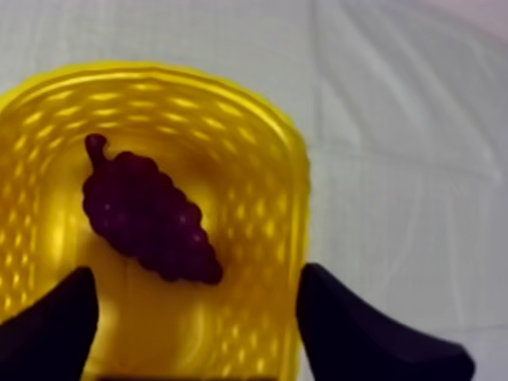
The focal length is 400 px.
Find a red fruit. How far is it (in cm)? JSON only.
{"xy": [143, 215], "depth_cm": 25.2}
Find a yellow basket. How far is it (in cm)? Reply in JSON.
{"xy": [184, 328], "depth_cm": 28.1}
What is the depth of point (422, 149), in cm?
35.5
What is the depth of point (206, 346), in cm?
27.8
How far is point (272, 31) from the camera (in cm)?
33.6
